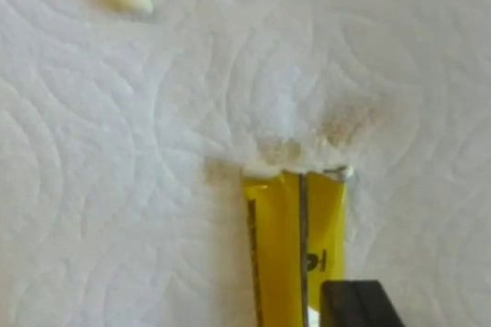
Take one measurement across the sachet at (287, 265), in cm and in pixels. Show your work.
Real span ≈ 2.5 cm
Edge pixels: (253, 268), (344, 262)
Span in pixels = √((344 - 253)² + (268 - 262)²) = 91 px
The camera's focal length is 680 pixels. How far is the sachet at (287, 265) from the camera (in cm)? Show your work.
Depth = focal length · real span / span in pixels = 680 · 2.5 / 91 = 18.7 cm
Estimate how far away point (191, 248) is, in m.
0.191
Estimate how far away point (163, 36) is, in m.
0.169
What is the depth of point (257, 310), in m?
0.197
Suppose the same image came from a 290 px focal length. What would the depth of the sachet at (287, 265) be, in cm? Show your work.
Depth = focal length · real span / span in pixels = 290 · 2.5 / 91 = 8.0 cm
